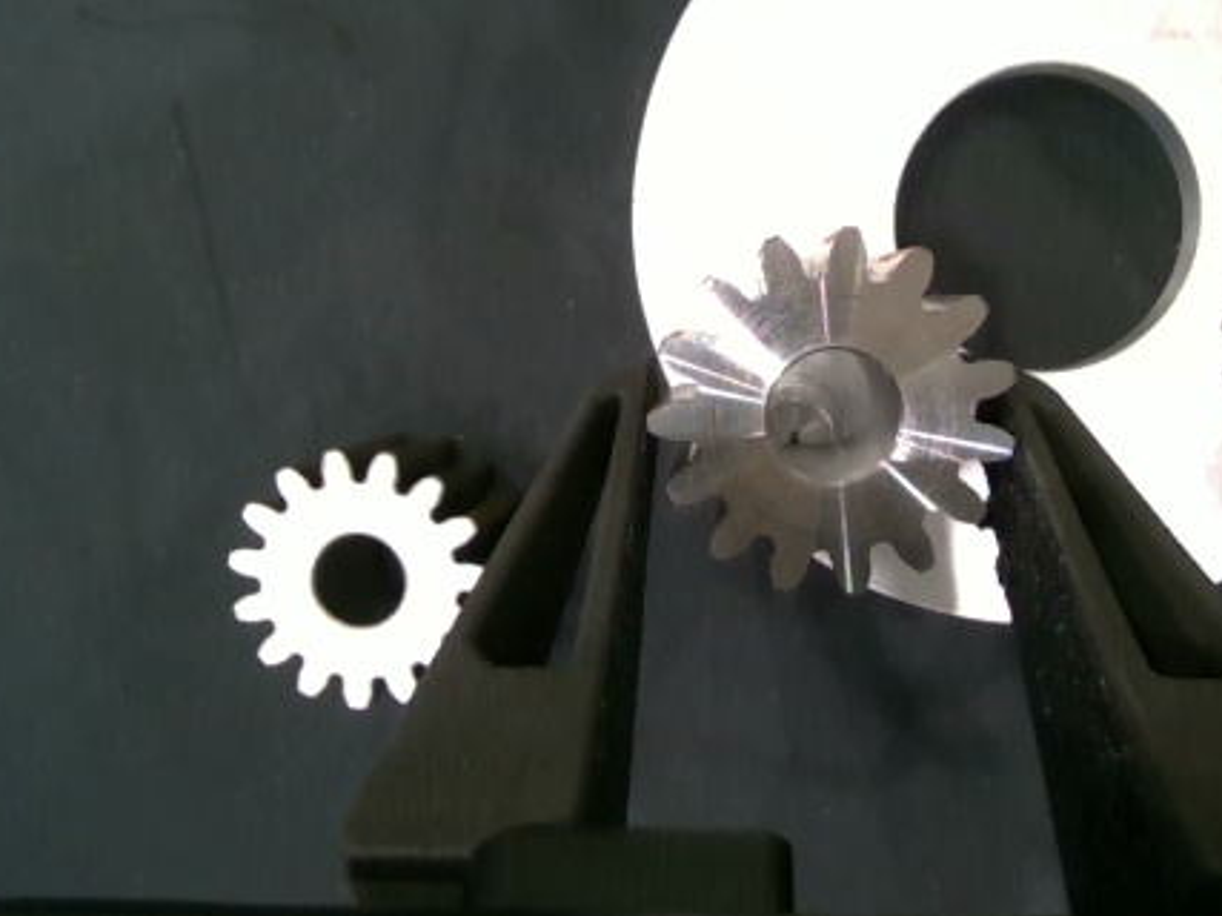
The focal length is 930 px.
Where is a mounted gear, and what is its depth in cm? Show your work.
Position in the image: (825, 396)
Edges: (826, 552), (839, 232)
Size in the image = √((839 - 826)² + (552 - 232)²) = 320 px
Real size ≈ 3.6 cm
Depth = focal length × real size / size in the image = 930 × 3.6 / 320 = 10.5 cm
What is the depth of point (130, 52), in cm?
16.1
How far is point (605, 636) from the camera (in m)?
0.08
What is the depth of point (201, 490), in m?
0.17
